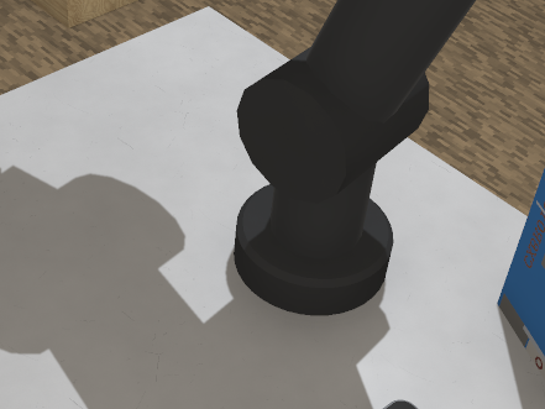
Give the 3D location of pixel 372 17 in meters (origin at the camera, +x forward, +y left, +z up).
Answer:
(0.540, -0.052, 0.097)

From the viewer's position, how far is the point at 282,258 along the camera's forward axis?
677mm

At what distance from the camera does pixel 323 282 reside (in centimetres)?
66.7

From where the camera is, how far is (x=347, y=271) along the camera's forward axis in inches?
26.54

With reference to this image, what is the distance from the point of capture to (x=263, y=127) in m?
0.619

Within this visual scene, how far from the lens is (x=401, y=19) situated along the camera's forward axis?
0.532 metres

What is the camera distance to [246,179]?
2.572ft

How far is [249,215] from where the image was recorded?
70.4 cm

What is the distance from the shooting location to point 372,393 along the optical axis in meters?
0.647

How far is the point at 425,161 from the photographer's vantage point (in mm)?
819
